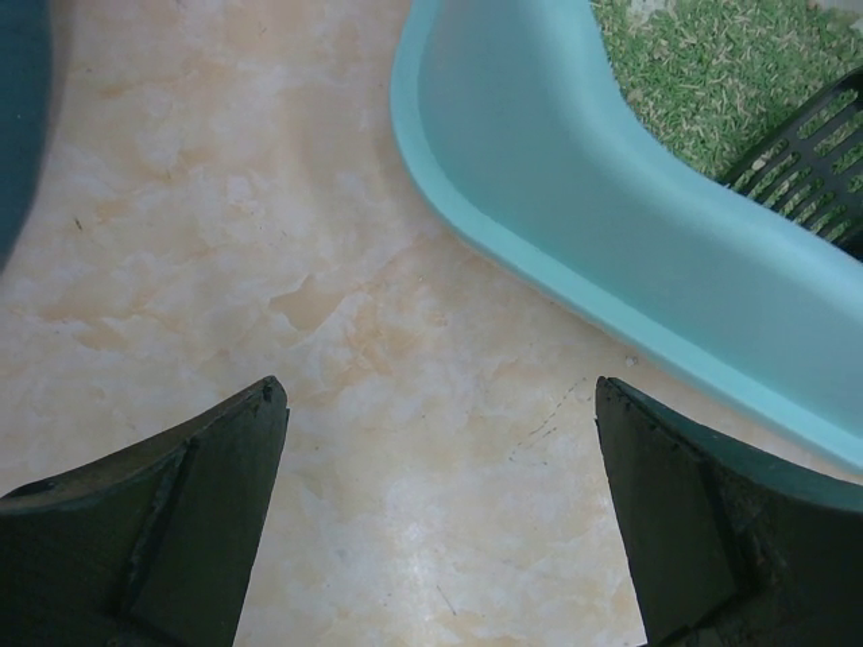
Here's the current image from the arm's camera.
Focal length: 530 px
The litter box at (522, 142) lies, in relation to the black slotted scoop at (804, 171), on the left side of it in the image.
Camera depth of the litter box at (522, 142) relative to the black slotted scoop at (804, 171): closer.
